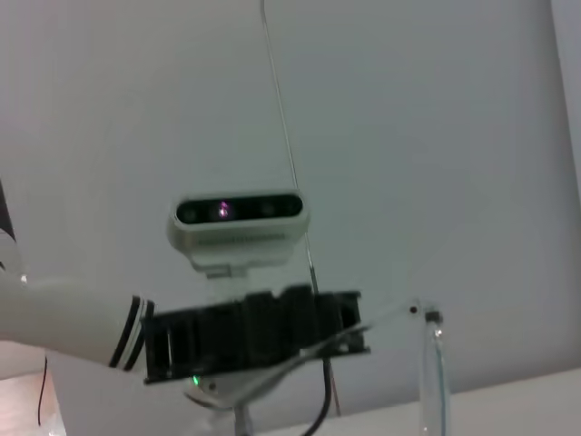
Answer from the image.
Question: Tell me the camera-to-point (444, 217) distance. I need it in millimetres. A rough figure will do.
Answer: 743

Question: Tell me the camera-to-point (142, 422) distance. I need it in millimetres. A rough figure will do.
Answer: 783

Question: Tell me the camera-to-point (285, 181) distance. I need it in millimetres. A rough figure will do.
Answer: 725

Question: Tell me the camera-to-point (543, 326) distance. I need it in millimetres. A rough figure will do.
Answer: 771

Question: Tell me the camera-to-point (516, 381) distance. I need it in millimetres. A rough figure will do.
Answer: 782

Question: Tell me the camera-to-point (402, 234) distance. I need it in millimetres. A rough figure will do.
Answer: 745

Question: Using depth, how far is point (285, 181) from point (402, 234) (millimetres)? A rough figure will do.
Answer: 175

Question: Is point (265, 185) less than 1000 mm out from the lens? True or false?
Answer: true

